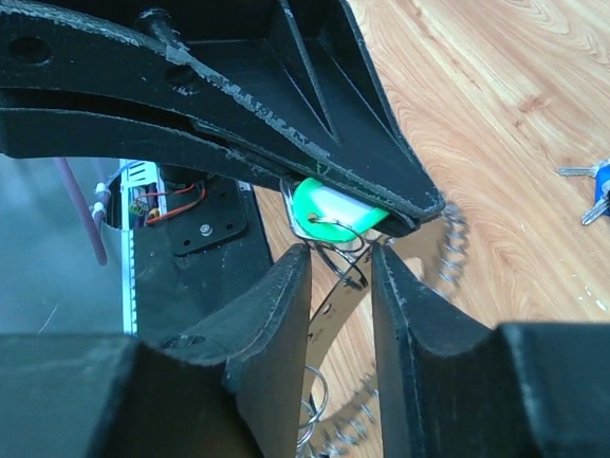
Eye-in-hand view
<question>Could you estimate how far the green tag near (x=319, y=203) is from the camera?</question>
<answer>Depth: 5.1 inches.</answer>
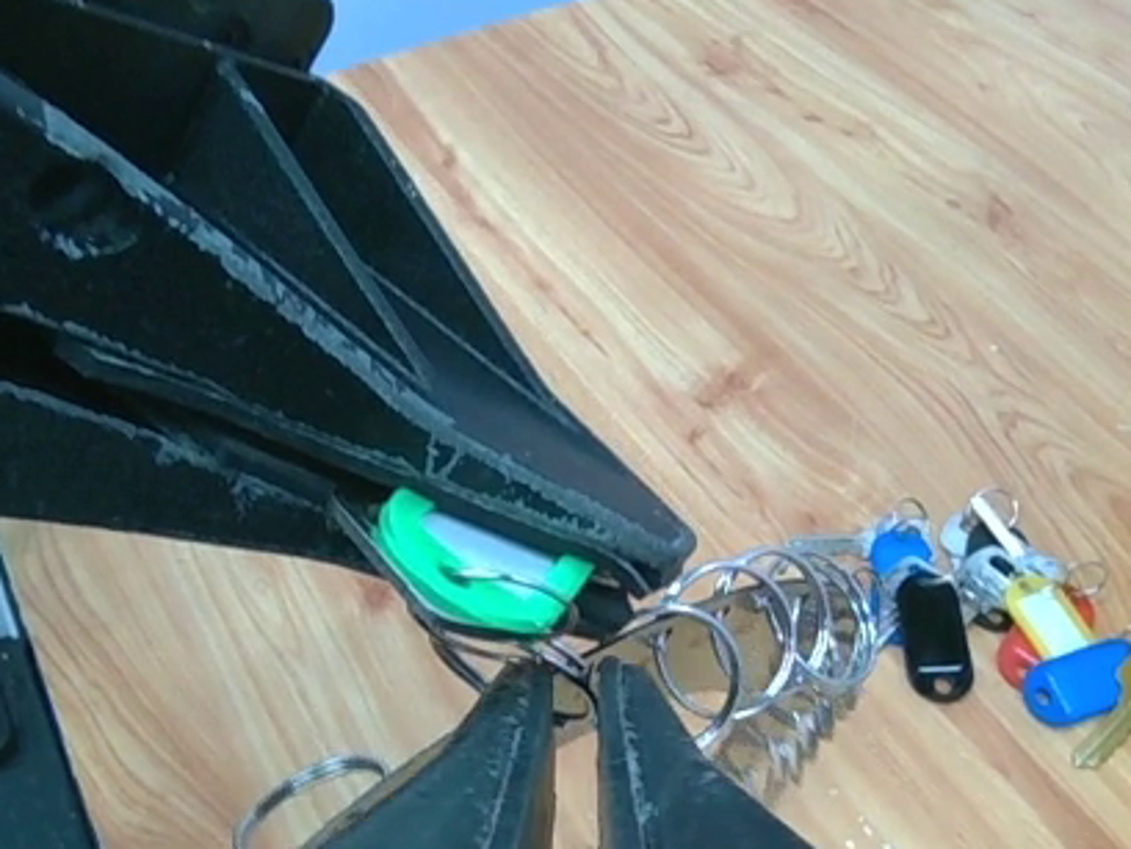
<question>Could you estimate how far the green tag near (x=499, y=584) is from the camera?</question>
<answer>Depth: 5.3 inches.</answer>
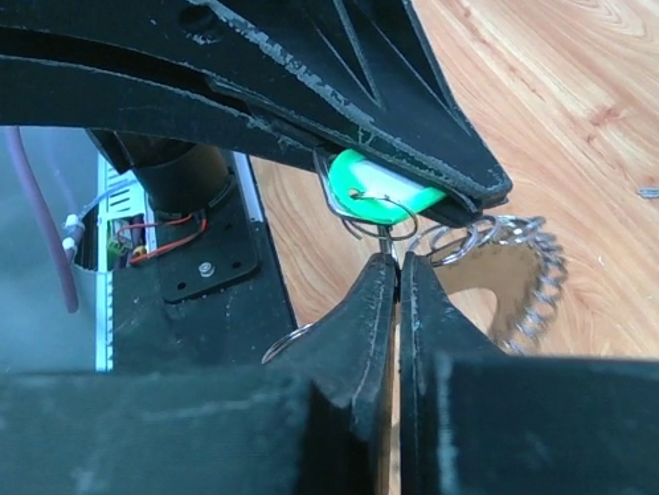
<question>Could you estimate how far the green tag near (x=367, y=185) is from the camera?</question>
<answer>Depth: 5.1 inches.</answer>
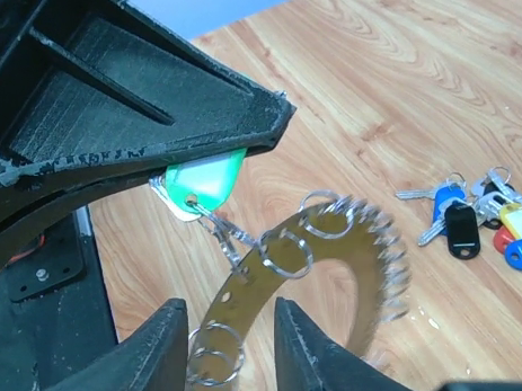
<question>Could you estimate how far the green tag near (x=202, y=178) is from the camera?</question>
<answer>Depth: 5.9 inches.</answer>
